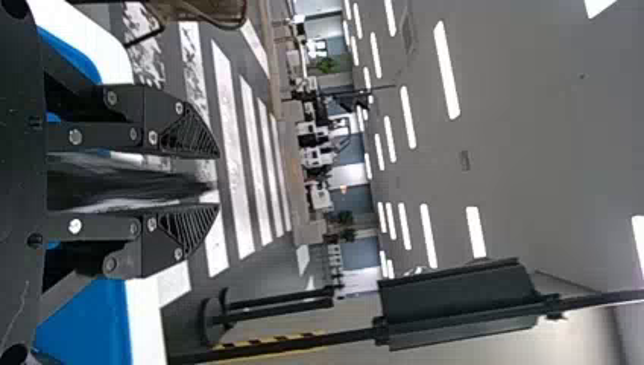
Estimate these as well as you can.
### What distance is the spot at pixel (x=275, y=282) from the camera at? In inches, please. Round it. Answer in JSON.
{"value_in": 174}

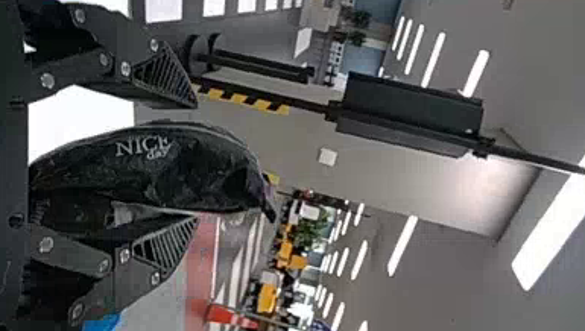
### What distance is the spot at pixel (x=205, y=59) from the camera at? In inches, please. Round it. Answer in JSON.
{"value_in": 98}

